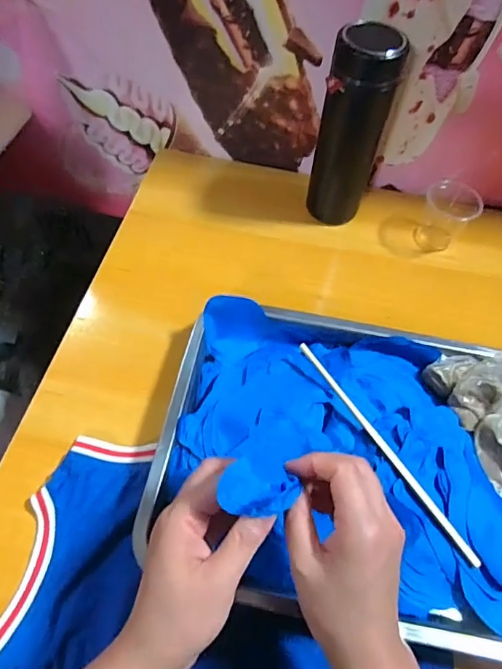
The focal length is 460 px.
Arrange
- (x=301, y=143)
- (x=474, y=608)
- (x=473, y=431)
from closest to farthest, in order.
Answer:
(x=474, y=608)
(x=473, y=431)
(x=301, y=143)

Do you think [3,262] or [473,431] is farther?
[3,262]

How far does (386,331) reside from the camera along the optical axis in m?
0.474

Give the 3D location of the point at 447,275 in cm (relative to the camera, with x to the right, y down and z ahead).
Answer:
(24.4, -7.4, 56.9)

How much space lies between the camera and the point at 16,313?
44.52 inches

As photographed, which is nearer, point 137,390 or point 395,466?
point 395,466

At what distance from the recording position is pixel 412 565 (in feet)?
1.245

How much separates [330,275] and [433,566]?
1.132ft

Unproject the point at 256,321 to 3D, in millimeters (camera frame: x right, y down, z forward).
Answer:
(6, -13, 470)

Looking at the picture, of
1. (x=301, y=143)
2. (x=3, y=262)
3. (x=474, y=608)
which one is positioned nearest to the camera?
(x=474, y=608)

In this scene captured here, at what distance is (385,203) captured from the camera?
66.2 centimetres

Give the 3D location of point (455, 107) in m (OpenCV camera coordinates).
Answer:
(0.257, -0.285, 0.575)

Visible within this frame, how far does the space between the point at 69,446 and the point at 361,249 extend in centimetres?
41.7

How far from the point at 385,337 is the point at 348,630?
0.285 meters

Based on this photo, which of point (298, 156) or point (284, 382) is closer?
point (284, 382)

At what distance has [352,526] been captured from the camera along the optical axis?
26.1 cm

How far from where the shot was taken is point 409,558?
380 mm

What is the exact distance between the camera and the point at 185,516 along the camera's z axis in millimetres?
270

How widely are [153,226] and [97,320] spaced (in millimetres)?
153

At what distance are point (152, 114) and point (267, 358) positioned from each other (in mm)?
426

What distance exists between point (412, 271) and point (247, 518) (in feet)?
1.362

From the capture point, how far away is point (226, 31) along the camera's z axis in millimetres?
548

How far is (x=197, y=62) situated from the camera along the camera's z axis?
1.925 feet
